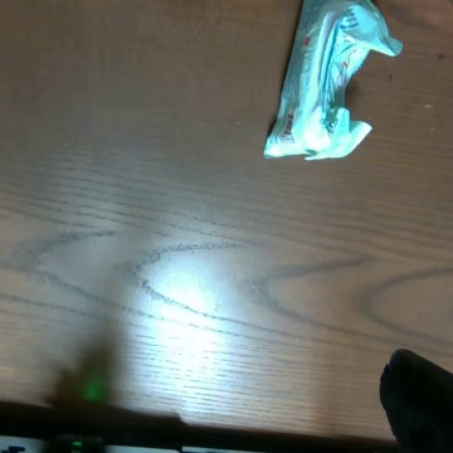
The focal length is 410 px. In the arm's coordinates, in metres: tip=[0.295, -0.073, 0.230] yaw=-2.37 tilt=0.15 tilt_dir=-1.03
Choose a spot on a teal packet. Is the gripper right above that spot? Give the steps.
Teal packet: pixel (342, 30)
Spot straight below the gripper: (174, 177)
Error right in the picture ≈ 0.101 m
Error up in the picture ≈ 0.101 m
Picture right, in the arm's axes = (cos(yaw), sin(yaw)) = (cos(-2.37), sin(-2.37)) = (-0.717, -0.697)
Picture up, in the arm's axes = (-sin(yaw), cos(yaw)) = (0.697, -0.717)
Move = error right × picture right + error up × picture up = 0.101 × (-0.717, -0.697) + 0.101 × (0.697, -0.717) = (-0.002, -0.143) m
New position = tip + move = (0.295, -0.073) + (-0.002, -0.143) = (0.293, -0.216) m
Length of the move = √((-0.002)² + (-0.143)²) = 0.143 m
Lined up (within 0.02 m)? 0.143 ≥ 0.02, so no
